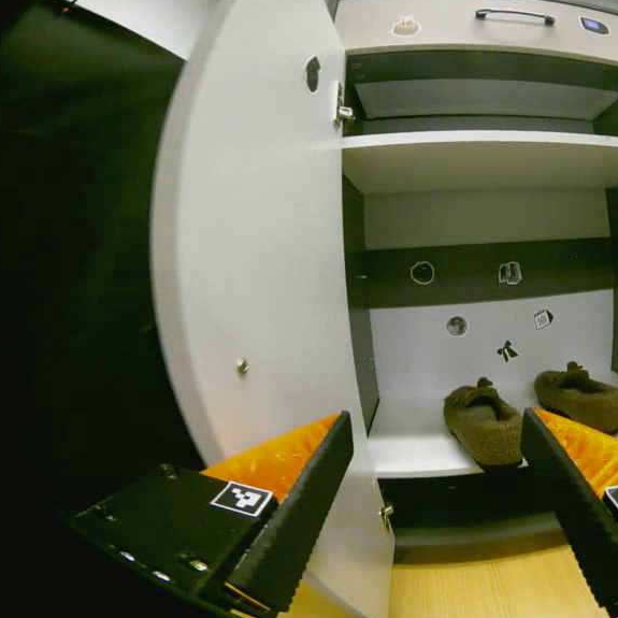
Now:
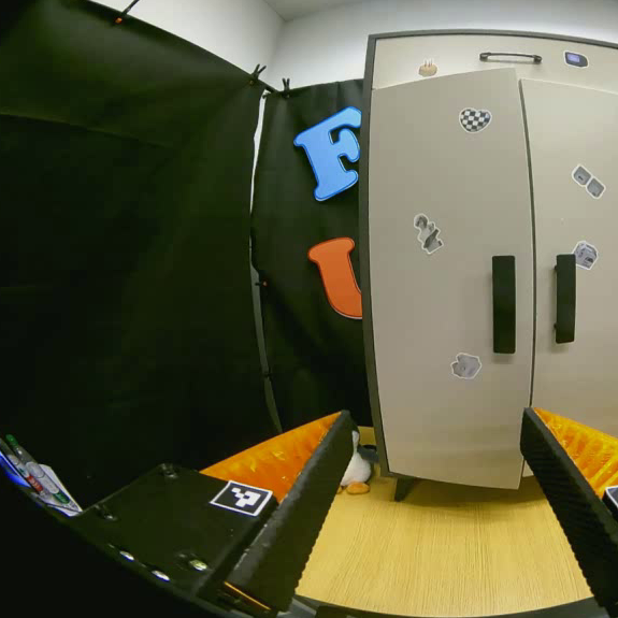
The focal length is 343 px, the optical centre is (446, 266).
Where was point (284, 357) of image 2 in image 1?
hidden
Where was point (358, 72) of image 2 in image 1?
hidden
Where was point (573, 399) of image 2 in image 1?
hidden
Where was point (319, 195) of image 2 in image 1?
hidden
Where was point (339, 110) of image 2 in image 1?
hidden
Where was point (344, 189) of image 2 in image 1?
hidden
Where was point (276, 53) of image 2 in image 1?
hidden
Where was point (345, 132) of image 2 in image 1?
hidden
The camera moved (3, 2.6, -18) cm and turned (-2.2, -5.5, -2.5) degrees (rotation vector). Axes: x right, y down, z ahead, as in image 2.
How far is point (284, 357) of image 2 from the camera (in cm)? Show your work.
Same point in image 1: hidden, so can't triangulate
Estimated depth: about 104.4 cm
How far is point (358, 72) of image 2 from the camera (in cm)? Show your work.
Same point in image 1: hidden, so can't triangulate
Estimated depth: about 116.9 cm
